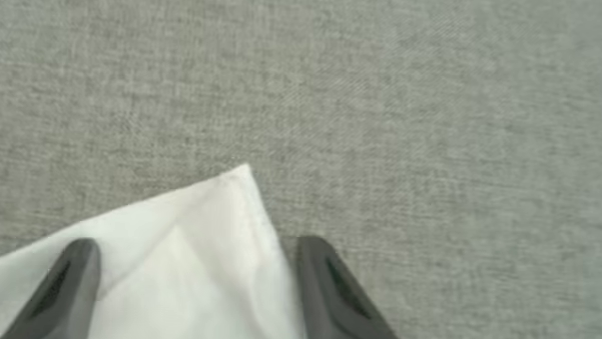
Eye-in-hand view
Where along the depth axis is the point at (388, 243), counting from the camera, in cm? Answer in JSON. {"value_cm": 13.3}
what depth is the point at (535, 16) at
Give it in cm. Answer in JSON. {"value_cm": 19.1}
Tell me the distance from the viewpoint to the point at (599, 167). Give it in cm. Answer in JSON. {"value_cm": 17.4}
